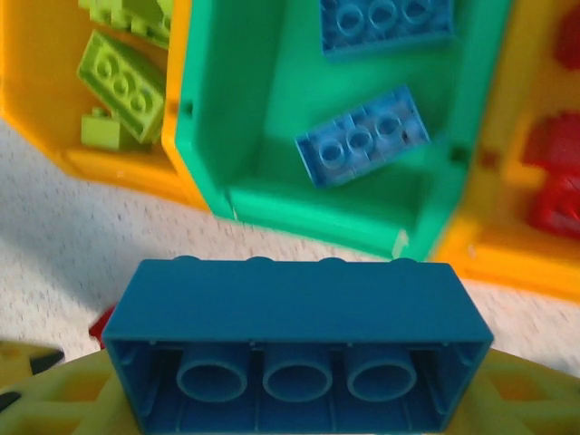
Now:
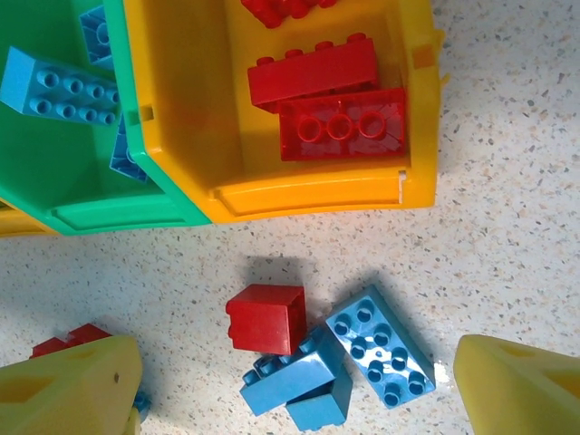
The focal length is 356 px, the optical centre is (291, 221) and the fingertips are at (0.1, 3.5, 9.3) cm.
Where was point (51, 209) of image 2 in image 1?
[224, 187]
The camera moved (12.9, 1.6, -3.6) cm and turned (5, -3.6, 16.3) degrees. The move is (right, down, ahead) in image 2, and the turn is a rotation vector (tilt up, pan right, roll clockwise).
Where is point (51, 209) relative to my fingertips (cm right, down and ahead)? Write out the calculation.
In image 1: (224, 187)
Lens distortion: small
With the camera's turn undone = (224, 187) rotated by (-5, 3.6, -16.3) degrees = (244, 235)
Disparity in x = 244 - 51 = 193 px
Pixels from centre = 244 - 291 = -47 px
Depth = (focal length * move right - pixels from centre * move ahead) / disparity = (356 * 12.9 - (-47) * (-3.6)) / 193 = (4592.4 - 169.2) / 193 = 4423.2 / 193 = 22.9 cm
Right of the camera: about -15.7 cm
Down from the camera: about -0.7 cm
From the fingertips = (right, down, depth) - fingertips = (-15.7, -0.7, 22.9) - (0.1, 3.5, 9.3) = (-15.8, -4.2, 13.6) cm
Between the fingers? no
